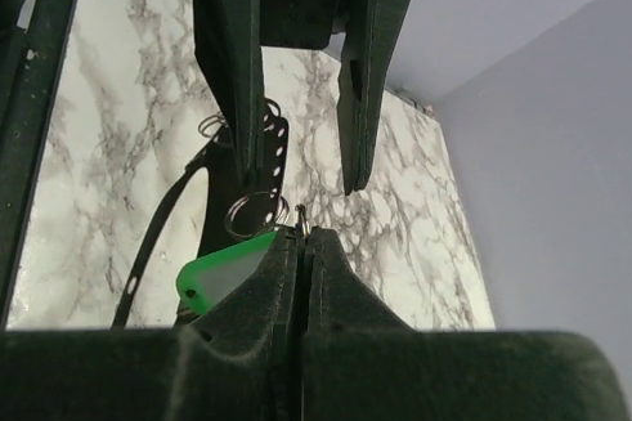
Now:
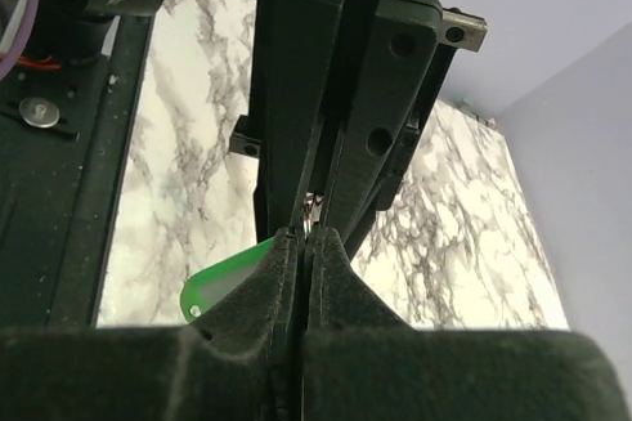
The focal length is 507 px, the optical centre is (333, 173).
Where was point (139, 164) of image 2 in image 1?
[59, 149]
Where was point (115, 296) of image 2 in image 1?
[28, 292]
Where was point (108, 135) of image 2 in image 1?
[24, 117]
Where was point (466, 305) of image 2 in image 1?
[395, 293]
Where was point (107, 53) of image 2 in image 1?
[24, 26]
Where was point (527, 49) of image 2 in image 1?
[465, 40]
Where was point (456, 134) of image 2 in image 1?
[393, 121]
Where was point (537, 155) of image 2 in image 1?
[470, 144]
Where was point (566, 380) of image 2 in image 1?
on the gripper
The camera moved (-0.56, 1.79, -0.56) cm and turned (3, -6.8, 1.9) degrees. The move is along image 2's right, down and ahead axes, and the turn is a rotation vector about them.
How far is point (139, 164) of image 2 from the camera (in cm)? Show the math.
Match in image 1: (59, 149)
Lens distortion: small
Without the rotation = (59, 149) rotated by (-3, 6.8, -1.9) degrees = (132, 184)
Parallax in y = 184 - 164 = 20 px
Pixels from centre = 184 - 173 = 11 px
Depth = (focal length * move down - pixels from centre * move ahead) / parallax = (507 * 1.79 - 11 * (-0.56)) / 20 = (907.53 - (-6.16)) / 20 = 913.69 / 20 = 45.7 cm
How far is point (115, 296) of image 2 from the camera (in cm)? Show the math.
Match in image 1: (28, 292)
Lens distortion: small
Without the rotation = (28, 292) rotated by (-3, 6.8, -1.9) degrees = (106, 321)
Parallax in y = 321 - 296 = 25 px
Pixels from centre = 321 - 173 = 148 px
Depth = (focal length * move down - pixels from centre * move ahead) / parallax = (507 * 1.79 - 148 * (-0.56)) / 25 = (907.53 - (-82.88)) / 25 = 990.41 / 25 = 39.6 cm
